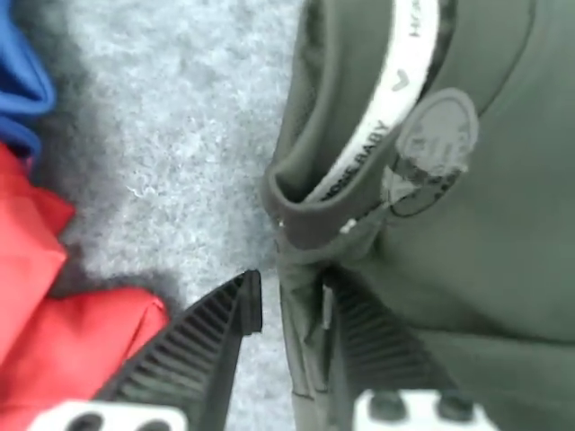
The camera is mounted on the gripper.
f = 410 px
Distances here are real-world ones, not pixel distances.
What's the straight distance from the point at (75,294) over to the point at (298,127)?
around 8cm

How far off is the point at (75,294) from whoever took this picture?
around 12cm

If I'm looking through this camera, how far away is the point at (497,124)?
around 11cm

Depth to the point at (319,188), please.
around 10cm

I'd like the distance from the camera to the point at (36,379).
around 11cm

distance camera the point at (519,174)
around 12cm

